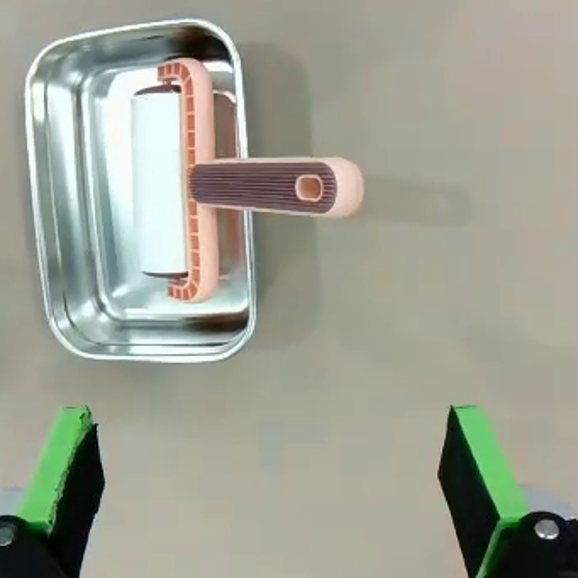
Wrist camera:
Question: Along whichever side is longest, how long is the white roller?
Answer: It's about 9.9 cm long.

